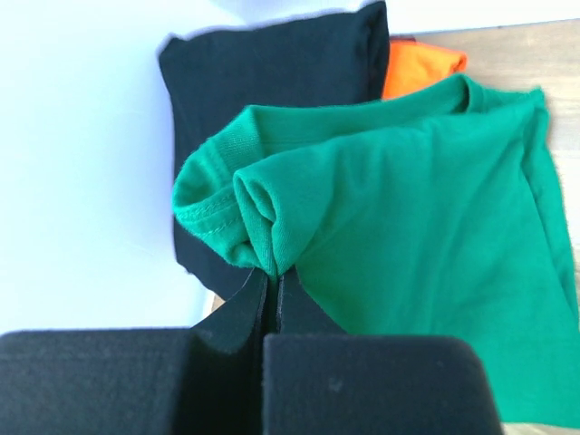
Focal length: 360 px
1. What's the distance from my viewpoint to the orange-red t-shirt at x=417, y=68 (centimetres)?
23.3
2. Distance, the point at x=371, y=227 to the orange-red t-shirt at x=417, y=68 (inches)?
5.5
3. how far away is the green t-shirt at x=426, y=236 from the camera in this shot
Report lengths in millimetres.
175
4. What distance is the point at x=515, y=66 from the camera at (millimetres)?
243
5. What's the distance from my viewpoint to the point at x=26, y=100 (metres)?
0.313
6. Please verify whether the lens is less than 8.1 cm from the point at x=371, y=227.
no
